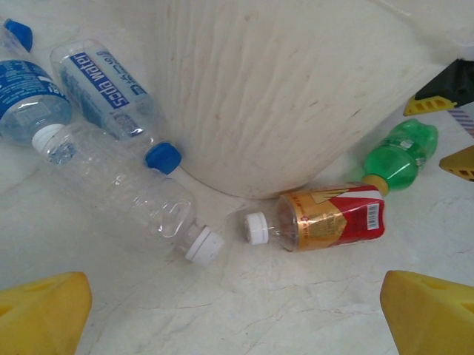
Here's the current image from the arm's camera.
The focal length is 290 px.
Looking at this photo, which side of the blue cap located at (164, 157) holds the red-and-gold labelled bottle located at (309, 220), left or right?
Right

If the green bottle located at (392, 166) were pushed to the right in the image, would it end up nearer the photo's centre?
No

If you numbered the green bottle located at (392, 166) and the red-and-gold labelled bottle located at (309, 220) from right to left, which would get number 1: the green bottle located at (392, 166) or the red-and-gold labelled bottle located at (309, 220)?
The green bottle

